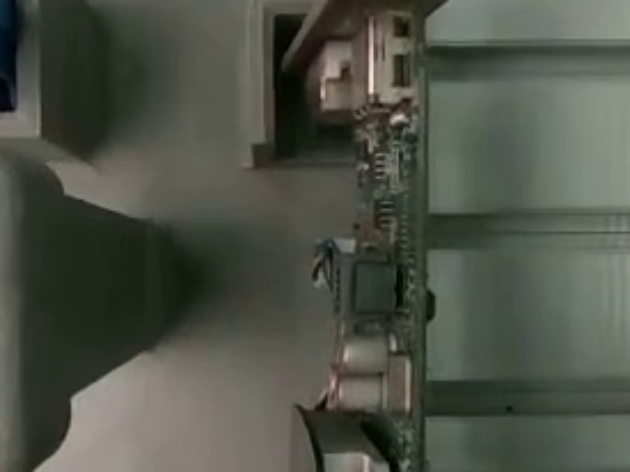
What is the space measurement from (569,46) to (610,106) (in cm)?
1.7

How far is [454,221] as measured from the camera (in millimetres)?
217

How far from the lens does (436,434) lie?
0.216 m

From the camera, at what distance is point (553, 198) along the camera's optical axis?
21.7 centimetres

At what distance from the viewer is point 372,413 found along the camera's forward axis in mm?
142

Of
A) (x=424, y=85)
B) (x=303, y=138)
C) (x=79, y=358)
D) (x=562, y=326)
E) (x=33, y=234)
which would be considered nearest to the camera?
(x=33, y=234)

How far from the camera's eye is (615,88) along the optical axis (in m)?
0.218

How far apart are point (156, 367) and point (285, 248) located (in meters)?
0.041

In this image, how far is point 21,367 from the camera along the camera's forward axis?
0.071 metres

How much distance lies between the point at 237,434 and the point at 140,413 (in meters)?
0.023

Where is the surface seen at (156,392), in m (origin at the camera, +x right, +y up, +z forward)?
(-0.037, -0.037, 0.209)

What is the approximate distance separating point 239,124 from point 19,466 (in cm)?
14.6

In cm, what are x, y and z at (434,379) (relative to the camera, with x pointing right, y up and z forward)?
(2.8, -3.4, 21.6)

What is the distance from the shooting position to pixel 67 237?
0.289 feet

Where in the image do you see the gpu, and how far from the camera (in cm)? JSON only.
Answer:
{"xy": [369, 411], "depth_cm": 14.2}

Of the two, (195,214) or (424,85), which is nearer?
(424,85)

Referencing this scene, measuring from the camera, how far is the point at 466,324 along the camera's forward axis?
21.7 cm

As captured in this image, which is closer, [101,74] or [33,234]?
[33,234]
